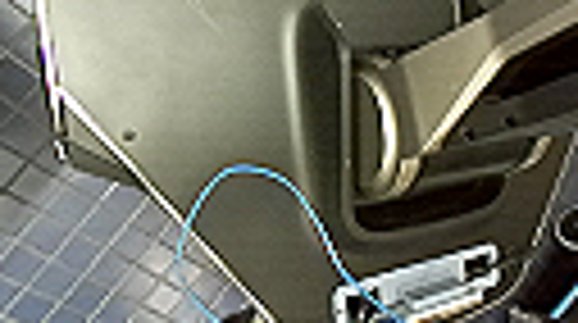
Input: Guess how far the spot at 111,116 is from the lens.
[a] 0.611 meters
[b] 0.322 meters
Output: b
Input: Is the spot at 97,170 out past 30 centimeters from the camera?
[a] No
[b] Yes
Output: b
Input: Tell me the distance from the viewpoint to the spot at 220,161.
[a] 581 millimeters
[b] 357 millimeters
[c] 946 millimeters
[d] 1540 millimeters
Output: b
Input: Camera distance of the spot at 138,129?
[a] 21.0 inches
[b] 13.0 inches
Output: b
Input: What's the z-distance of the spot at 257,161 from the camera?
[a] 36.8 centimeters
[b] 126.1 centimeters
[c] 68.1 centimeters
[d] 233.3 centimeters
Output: a
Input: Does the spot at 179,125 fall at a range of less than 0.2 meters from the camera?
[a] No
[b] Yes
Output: a
